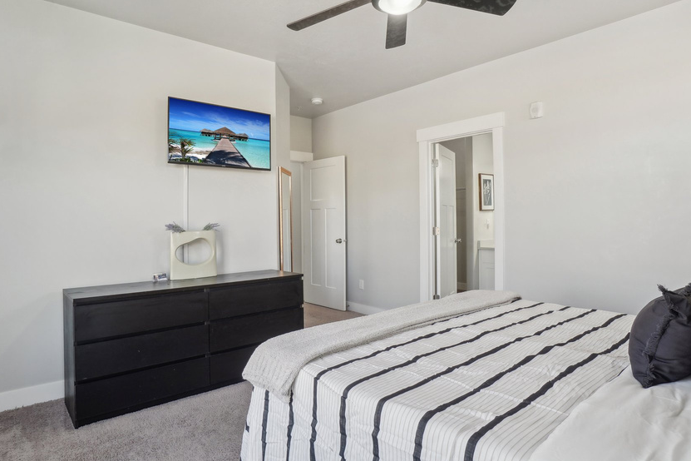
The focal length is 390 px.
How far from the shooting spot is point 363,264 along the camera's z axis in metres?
4.75

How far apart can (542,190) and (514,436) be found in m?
2.81

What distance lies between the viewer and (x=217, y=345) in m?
2.72

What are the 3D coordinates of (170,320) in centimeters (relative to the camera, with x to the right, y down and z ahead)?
(-113, 58, 253)

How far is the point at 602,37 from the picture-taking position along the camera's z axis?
2917mm

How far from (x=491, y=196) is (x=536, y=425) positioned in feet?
16.5

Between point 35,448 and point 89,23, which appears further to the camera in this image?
point 89,23

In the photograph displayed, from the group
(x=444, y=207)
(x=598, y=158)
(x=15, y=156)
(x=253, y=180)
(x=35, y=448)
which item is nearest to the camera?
(x=35, y=448)

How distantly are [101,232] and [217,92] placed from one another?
4.70ft

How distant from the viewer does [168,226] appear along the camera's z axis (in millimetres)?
2985

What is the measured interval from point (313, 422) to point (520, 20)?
9.80 feet

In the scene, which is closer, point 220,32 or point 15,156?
point 15,156

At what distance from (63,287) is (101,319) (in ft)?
2.00

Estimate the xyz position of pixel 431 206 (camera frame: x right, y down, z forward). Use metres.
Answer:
(0.90, -0.25, 4.08)

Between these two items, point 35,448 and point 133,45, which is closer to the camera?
point 35,448

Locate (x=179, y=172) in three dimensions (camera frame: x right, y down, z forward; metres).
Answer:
(-1.32, -0.46, 3.11)

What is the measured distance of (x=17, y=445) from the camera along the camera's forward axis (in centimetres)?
206

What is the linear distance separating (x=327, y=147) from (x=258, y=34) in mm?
2192

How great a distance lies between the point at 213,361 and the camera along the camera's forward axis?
2.71m

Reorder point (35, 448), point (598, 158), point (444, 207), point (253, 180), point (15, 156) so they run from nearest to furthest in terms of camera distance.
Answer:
point (35, 448) < point (15, 156) < point (598, 158) < point (253, 180) < point (444, 207)

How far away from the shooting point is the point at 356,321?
1.81m

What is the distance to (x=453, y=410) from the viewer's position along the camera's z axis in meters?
1.02

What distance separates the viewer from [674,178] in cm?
263
